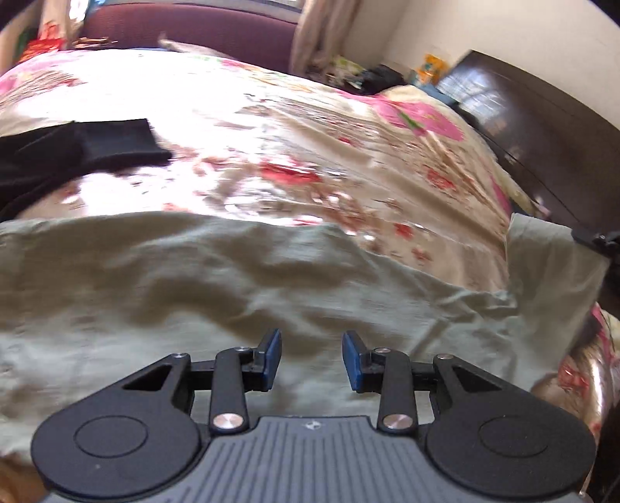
In this photo, does the point at (341, 64) lie less than 800mm from the point the shot was taken from? Yes or no? -> no
Locate a floral bed with one point. -> (310, 128)
